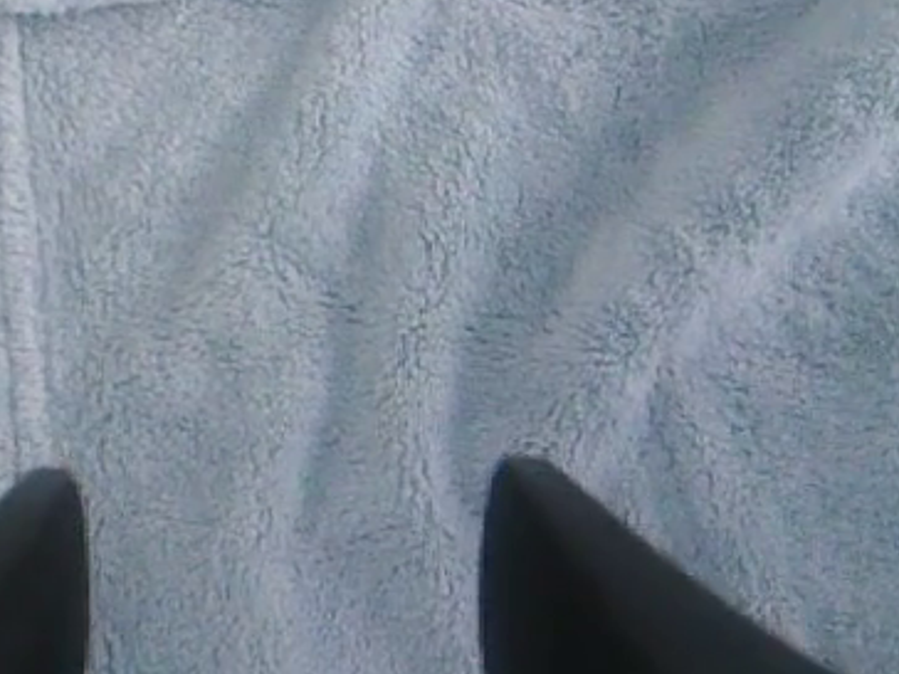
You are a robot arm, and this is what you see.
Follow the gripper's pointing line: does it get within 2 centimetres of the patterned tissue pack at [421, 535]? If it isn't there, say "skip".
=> skip
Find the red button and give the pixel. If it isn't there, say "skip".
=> skip
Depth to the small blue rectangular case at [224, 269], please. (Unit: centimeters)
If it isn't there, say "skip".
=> skip
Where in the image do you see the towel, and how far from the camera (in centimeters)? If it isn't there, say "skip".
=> [492, 238], 25.6 centimetres
